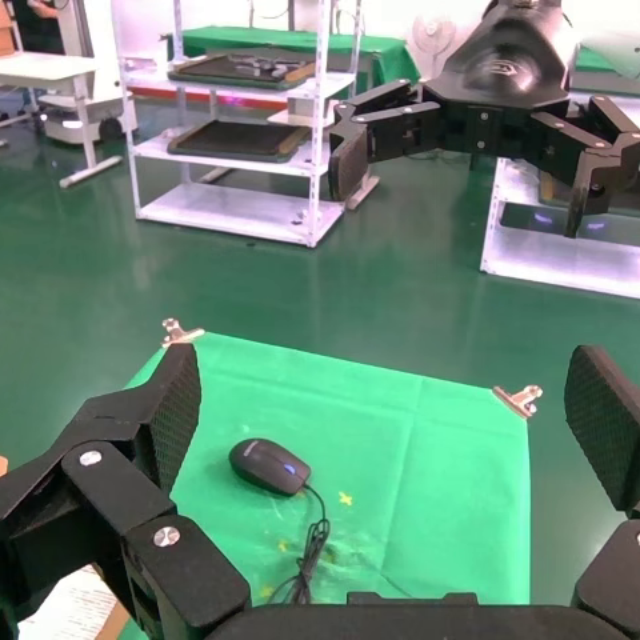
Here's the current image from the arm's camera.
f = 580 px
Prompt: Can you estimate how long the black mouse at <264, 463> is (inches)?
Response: 3.8 in

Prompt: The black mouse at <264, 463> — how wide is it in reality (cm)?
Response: 5.4 cm

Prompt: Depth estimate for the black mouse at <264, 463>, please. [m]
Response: 0.701 m

